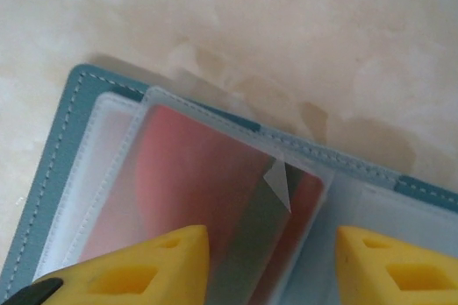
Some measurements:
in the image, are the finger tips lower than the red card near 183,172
Yes.
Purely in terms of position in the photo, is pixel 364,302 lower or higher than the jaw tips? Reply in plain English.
Pixel 364,302 is lower in the photo.
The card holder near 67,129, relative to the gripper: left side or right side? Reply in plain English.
The side of the gripper that the card holder near 67,129 is on is the left.
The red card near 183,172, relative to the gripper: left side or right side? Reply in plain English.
The side of the gripper that the red card near 183,172 is on is the left.
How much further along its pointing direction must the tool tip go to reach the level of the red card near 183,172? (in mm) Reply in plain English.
To be level with the red card near 183,172, the gripper must still advance 14 millimetres.
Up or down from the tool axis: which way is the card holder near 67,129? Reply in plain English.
For pointing at the card holder near 67,129, the required vertical shift in the gripper's own frame is up.
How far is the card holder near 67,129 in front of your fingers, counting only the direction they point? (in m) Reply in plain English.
Measured along the approach axis, the fingertips are short of the card holder near 67,129 by 0.025 metres.
